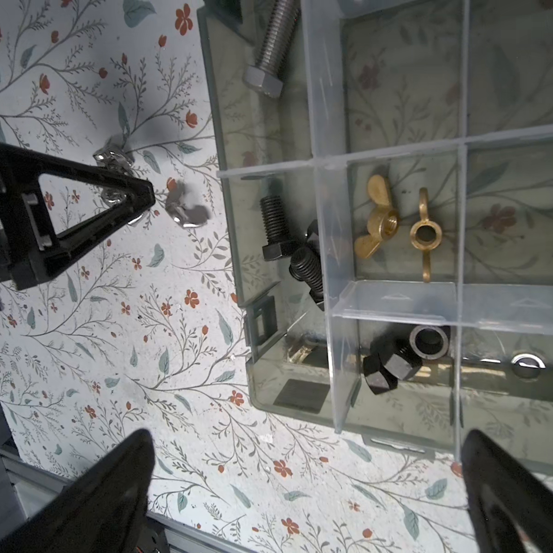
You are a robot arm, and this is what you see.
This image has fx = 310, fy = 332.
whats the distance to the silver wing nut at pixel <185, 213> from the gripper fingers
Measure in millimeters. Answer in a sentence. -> The silver wing nut at pixel <185, 213> lies roughly 217 millimetres from the fingertips.
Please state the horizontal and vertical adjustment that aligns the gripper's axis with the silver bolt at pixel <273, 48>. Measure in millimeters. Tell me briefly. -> Shift 19 millimetres left and 114 millimetres up.
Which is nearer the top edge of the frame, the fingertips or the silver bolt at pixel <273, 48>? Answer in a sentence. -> The silver bolt at pixel <273, 48> is closer to the top edge than the fingertips.
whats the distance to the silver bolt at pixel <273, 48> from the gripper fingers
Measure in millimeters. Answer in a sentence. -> The silver bolt at pixel <273, 48> lies roughly 196 millimetres from the fingertips.
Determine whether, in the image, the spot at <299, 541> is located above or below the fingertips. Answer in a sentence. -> In the image, the spot at <299, 541> is below the fingertips.
